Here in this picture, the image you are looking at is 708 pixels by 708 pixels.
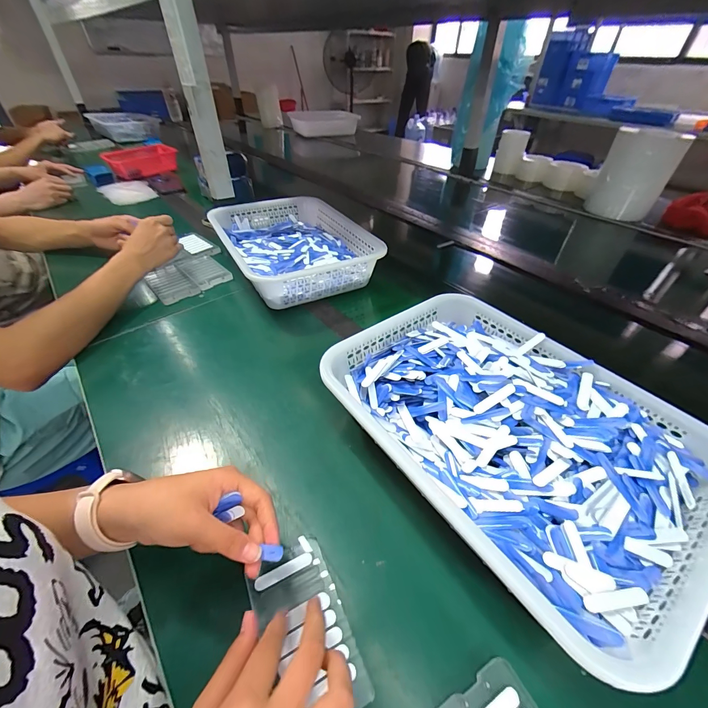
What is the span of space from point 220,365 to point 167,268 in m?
0.308

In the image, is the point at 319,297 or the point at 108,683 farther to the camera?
the point at 319,297

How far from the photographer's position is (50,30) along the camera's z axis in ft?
4.858

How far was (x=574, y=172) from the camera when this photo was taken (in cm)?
105.1

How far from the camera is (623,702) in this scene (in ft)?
0.791

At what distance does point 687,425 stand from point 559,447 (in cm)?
13.5

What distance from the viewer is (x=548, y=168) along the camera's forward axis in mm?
1155

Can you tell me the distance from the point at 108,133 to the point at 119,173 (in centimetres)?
61.6

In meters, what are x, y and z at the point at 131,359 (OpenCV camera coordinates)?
(-0.335, 0.009, 0.489)

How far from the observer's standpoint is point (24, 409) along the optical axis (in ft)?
1.957

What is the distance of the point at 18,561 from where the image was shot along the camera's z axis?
185 millimetres

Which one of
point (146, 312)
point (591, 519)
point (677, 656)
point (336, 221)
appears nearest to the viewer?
point (677, 656)

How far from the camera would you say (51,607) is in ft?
0.611

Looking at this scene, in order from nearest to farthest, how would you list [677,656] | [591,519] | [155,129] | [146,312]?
[677,656] → [591,519] → [146,312] → [155,129]

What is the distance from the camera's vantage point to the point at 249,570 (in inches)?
9.85

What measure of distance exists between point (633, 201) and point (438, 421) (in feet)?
3.172

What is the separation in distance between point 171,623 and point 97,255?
756 millimetres

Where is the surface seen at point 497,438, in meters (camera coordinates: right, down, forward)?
(0.147, 0.087, 0.334)

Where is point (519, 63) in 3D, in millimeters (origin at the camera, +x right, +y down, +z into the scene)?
(538, -940, 1056)

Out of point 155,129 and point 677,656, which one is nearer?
point 677,656

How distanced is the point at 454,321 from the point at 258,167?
4.062 feet

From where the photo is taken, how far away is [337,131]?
1678 mm
